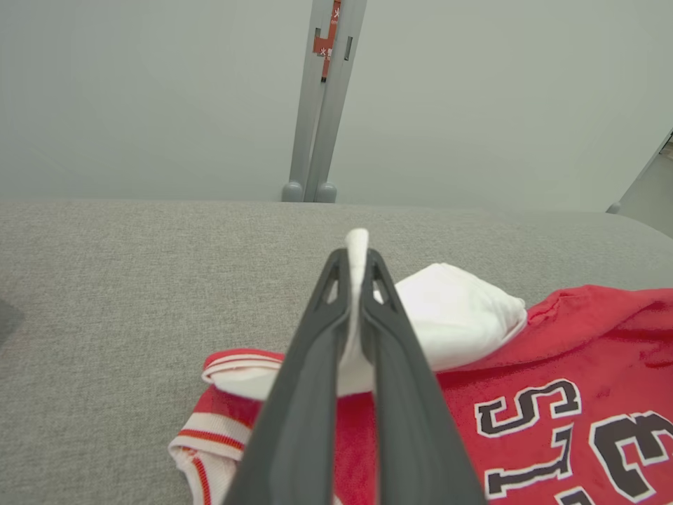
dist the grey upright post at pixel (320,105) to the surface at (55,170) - 431 mm
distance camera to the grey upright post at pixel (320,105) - 577 mm
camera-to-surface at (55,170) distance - 521 mm
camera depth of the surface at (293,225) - 316 mm
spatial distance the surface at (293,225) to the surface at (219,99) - 330 mm
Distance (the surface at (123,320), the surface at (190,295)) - 39 mm
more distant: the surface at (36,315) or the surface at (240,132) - the surface at (240,132)
